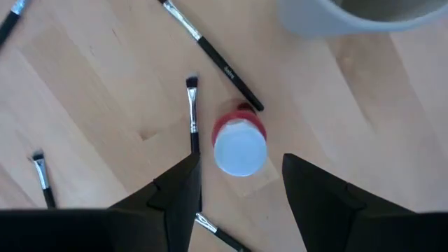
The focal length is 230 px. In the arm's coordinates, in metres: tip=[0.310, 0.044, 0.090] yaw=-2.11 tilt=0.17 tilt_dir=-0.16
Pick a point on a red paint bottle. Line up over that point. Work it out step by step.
Red paint bottle: pixel (239, 145)
Going straight down, the gripper lands at: (244, 159)
Error right in the image ≈ -0.002 m
Error up in the image ≈ 0.008 m
Image right, in the arm's axes = (cos(yaw), sin(yaw)) = (cos(-2.11), sin(-2.11)) = (-0.513, -0.858)
Image up, in the arm's axes = (-sin(yaw), cos(yaw)) = (0.858, -0.513)
Move = error right × image right + error up × image up = -0.002 × (-0.513, -0.858) + 0.008 × (0.858, -0.513) = (0.008, -0.002) m
Goal = tip + move = (0.310, 0.044) + (0.008, -0.002) = (0.318, 0.042) m
Length of the move = √(0.008² + (-0.002)²) = 0.008 m
Already lined up (within 0.02 m)? 0.008 < 0.02, so yes
